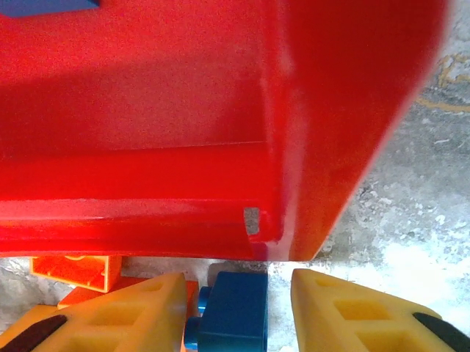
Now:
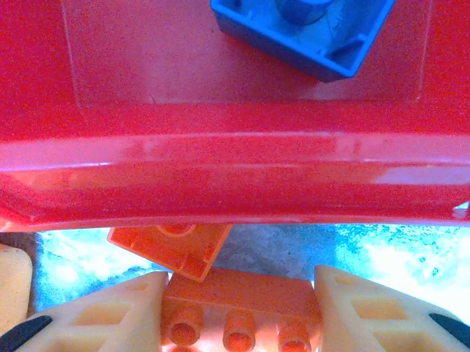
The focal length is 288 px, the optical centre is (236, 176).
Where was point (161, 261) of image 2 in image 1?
[73, 279]
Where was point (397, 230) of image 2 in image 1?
hidden
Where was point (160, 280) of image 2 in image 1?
on the gripper
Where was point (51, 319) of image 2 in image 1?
on the gripper
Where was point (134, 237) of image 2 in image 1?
[52, 259]
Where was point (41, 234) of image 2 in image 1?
out of view
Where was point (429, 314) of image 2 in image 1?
on the gripper
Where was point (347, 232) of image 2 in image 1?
hidden
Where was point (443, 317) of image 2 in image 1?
on the gripper
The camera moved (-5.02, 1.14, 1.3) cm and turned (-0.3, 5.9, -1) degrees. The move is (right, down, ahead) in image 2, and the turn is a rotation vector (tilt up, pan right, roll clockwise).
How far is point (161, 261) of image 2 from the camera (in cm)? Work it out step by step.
Match in image 1: (73, 279)
Lens distortion: small
Corrected for the turn = (73, 279) rotated by (0.3, -5.9, 1) degrees = (30, 281)
Shift in x = 30 - 161 = -131 px
Pixels from centre = 30 - 236 = -206 px
Depth = (focal length · move right - pixels from centre · move ahead) / shift = (288 · (-5.02) - (-206) · 1.3) / (-131) = (-1445.76 - (-267.8)) / (-131) = -1177.96 / (-131) = 9.0 cm
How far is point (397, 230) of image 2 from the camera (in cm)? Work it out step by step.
Match in image 1: hidden, so can't triangulate
Estimated depth ≈ 9.4 cm
